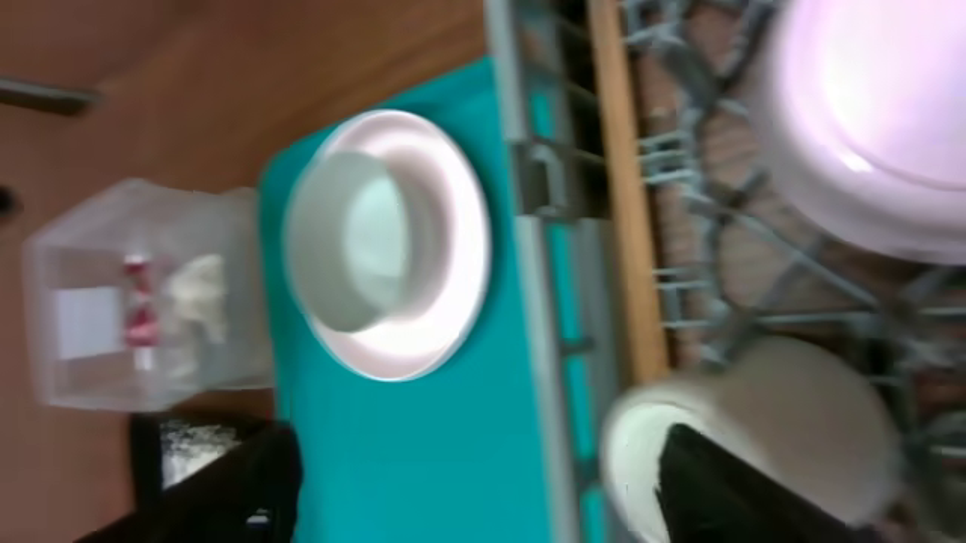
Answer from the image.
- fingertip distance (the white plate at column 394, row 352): 11 inches
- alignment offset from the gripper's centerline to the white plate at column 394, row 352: 2 inches to the left, 5 inches down
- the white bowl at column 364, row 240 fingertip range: 12 inches
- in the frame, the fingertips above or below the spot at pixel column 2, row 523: above
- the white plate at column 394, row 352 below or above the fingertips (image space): above
